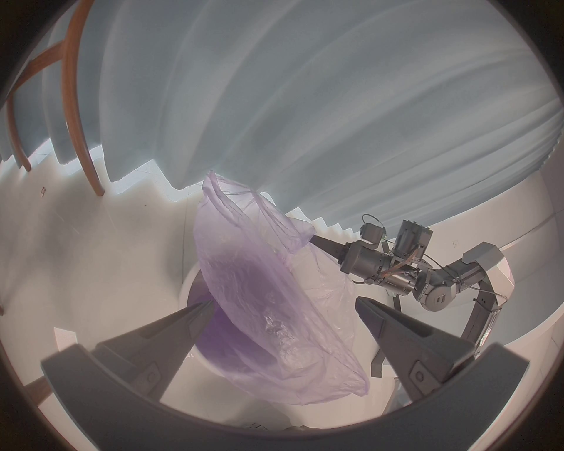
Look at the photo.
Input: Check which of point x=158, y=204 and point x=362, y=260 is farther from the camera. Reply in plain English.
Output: Looking at point x=158, y=204 and point x=362, y=260, the one further back is point x=158, y=204.
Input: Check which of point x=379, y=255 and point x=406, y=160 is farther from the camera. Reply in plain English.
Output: Looking at point x=379, y=255 and point x=406, y=160, the one further back is point x=406, y=160.
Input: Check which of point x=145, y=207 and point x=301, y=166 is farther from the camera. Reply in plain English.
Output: Looking at point x=145, y=207 and point x=301, y=166, the one further back is point x=301, y=166.
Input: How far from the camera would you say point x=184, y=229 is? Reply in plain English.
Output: From the viewpoint of this photo, point x=184, y=229 is 0.401 meters away.
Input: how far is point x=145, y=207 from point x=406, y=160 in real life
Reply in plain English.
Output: The segment joining point x=406, y=160 and point x=145, y=207 has a length of 0.858 meters.
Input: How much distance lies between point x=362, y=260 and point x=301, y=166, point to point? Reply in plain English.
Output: The distance of point x=362, y=260 from point x=301, y=166 is about 0.448 meters.
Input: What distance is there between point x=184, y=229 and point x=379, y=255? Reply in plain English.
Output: The straight-line distance between point x=184, y=229 and point x=379, y=255 is 0.496 meters.
